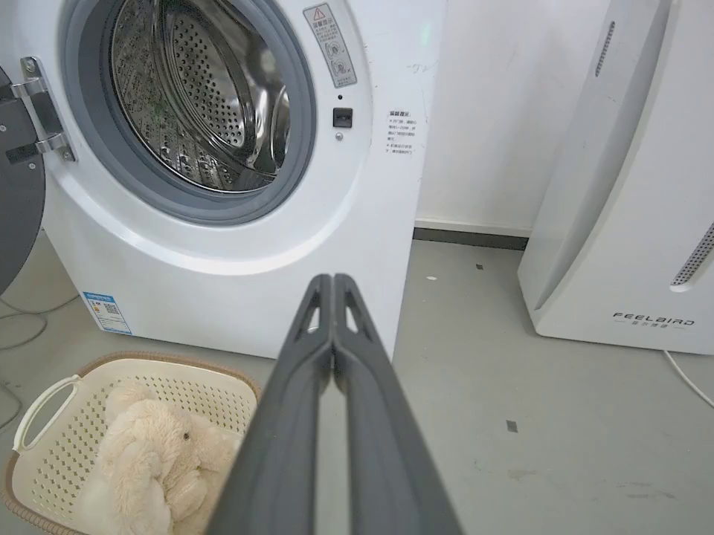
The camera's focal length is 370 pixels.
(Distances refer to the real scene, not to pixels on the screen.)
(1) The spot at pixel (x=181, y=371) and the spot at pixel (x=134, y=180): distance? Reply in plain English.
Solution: ~29.7 cm
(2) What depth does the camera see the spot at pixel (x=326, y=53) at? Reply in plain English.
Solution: It's roughly 37.9 cm from the lens.
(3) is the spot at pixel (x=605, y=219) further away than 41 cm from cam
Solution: yes
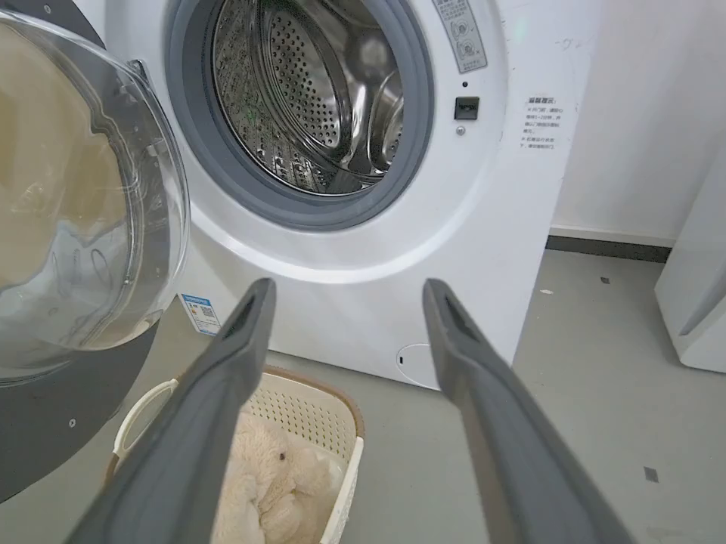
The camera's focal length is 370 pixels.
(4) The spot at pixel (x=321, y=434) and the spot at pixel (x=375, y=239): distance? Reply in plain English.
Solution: ~30.2 cm
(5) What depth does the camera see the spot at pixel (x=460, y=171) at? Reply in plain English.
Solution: It's roughly 41.0 cm from the lens.
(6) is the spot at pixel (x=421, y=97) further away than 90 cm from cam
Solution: no
